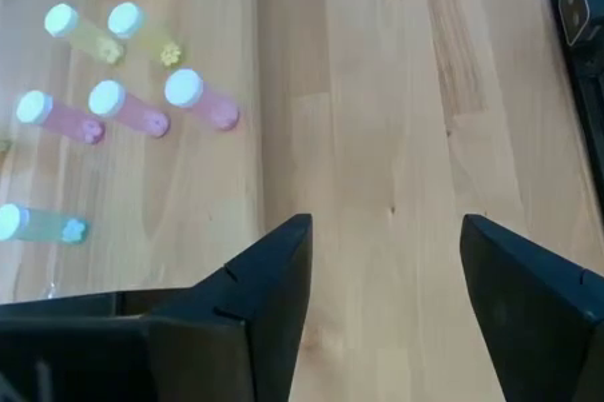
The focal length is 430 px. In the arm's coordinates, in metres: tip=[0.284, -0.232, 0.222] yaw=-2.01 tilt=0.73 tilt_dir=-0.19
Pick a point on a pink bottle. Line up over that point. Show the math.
Pink bottle: pixel (115, 103)
Going straight down, the gripper lands at: (428, 295)
Error right in the image ≈ -0.207 m
Error up in the image ≈ 0.130 m
Image right, in the arm's axes = (cos(yaw), sin(yaw)) = (cos(-2.01), sin(-2.01)) = (-0.425, -0.905)
Image up, in the arm's axes = (-sin(yaw), cos(yaw)) = (0.905, -0.425)
Move = error right · image right + error up · image up = -0.207 · (-0.425, -0.905) + 0.130 · (0.905, -0.425) = (0.206, 0.132) m
Goal = tip + move = (0.284, -0.232) + (0.206, 0.132) = (0.490, -0.100) m
Length of the move = √(0.206² + 0.132²) = 0.245 m
Lined up to begin with (within 0.02 m)? 0.245 ≥ 0.02, so no
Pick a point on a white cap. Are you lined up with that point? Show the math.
White cap: pixel (186, 86)
Going straight down, the gripper lands at: (428, 295)
Error right in the image ≈ -0.148 m
Error up in the image ≈ 0.134 m
Image right, in the arm's axes = (cos(yaw), sin(yaw)) = (cos(-2.01), sin(-2.01)) = (-0.425, -0.905)
Image up, in the arm's axes = (-sin(yaw), cos(yaw)) = (0.905, -0.425)
Move = error right · image right + error up · image up = -0.148 · (-0.425, -0.905) + 0.134 · (0.905, -0.425) = (0.184, 0.077) m
Goal = tip + move = (0.284, -0.232) + (0.184, 0.077) = (0.468, -0.155) m
Length of the move = √(0.184² + 0.077²) = 0.199 m
Lined up (within 0.02 m)? 0.199 ≥ 0.02, so no
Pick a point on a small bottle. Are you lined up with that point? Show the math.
Small bottle: pixel (67, 27)
Going straight down, the gripper lands at: (428, 295)
Error right in the image ≈ -0.267 m
Error up in the image ≈ 0.205 m
Image right, in the arm's axes = (cos(yaw), sin(yaw)) = (cos(-2.01), sin(-2.01)) = (-0.425, -0.905)
Image up, in the arm's axes = (-sin(yaw), cos(yaw)) = (0.905, -0.425)
Move = error right · image right + error up · image up = -0.267 · (-0.425, -0.905) + 0.205 · (0.905, -0.425) = (0.299, 0.155) m
Goal = tip + move = (0.284, -0.232) + (0.299, 0.155) = (0.583, -0.077) m
Length of the move = √(0.299² + 0.155²) = 0.337 m
Lined up (within 0.02 m)? 0.337 ≥ 0.02, so no
